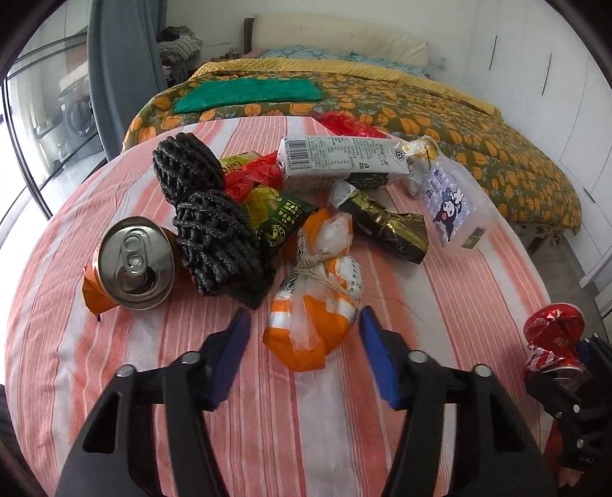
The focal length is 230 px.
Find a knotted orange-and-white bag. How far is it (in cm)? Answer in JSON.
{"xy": [315, 306], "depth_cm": 10.9}
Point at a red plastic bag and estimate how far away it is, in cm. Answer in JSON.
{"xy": [264, 169], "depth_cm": 19.0}
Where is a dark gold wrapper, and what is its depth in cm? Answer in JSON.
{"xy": [400, 233], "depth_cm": 16.2}
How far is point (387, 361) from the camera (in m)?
0.075
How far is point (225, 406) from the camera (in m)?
0.103
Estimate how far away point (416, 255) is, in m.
0.157
